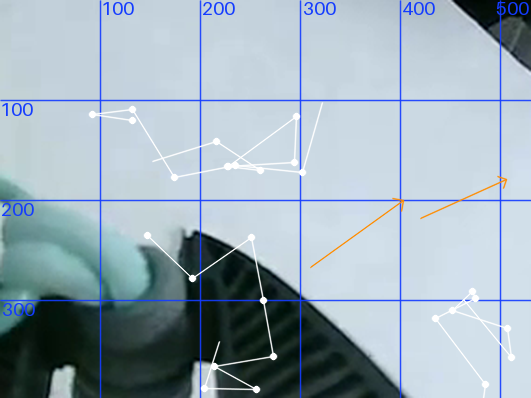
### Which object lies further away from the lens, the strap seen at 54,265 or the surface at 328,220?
The surface at 328,220

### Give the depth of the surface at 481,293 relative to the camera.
Approx. 0.395 meters

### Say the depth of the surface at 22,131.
Approx. 0.310 meters

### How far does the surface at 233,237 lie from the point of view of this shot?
Approx. 0.343 meters

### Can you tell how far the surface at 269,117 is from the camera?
Approx. 0.361 meters

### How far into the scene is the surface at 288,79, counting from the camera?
Approx. 0.370 meters

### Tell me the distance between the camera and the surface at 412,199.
Approx. 0.389 meters

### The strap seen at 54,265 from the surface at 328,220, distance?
Approx. 0.263 meters

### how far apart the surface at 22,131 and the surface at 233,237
Approx. 0.095 meters

